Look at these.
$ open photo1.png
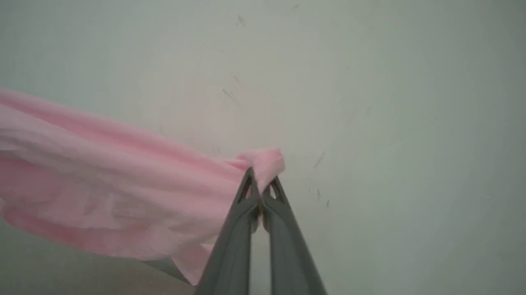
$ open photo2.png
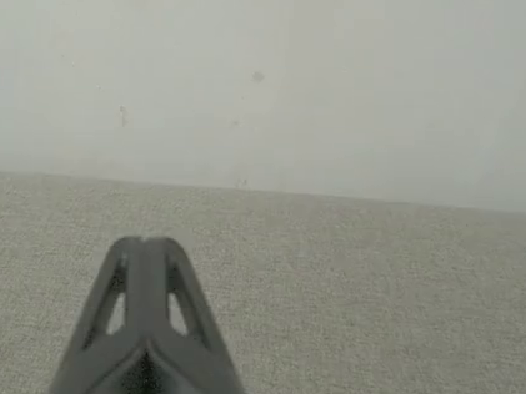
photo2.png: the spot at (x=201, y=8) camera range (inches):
20.6
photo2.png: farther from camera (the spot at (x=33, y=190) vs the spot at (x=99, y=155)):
spot at (x=99, y=155)
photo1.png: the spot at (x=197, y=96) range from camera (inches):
11.9
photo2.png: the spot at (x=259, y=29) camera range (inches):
21.0
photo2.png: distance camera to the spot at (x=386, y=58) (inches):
21.6
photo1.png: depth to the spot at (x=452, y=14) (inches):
7.6
